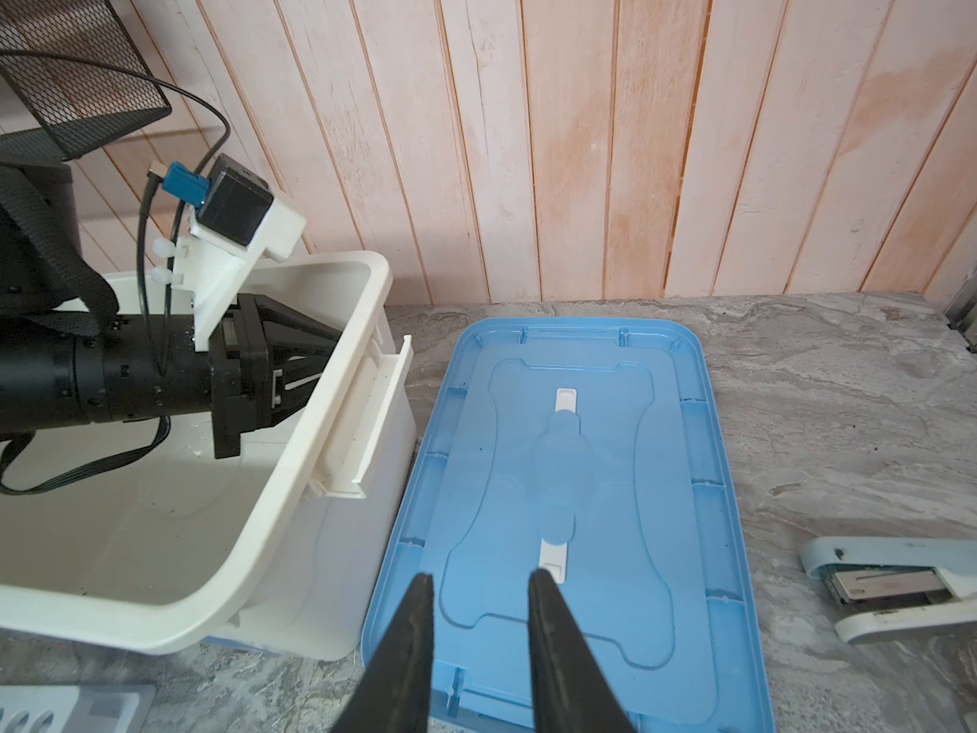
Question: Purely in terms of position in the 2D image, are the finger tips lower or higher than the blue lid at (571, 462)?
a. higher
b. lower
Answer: b.

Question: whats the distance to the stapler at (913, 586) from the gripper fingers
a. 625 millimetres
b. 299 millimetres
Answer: b.

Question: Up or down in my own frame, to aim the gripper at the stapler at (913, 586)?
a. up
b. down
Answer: b.

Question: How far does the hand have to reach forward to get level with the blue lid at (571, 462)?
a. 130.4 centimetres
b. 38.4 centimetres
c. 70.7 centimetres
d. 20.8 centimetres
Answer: d.

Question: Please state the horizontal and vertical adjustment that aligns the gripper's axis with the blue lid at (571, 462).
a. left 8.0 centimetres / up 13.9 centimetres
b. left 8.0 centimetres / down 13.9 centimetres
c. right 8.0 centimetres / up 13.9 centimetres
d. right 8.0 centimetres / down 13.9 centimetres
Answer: d.

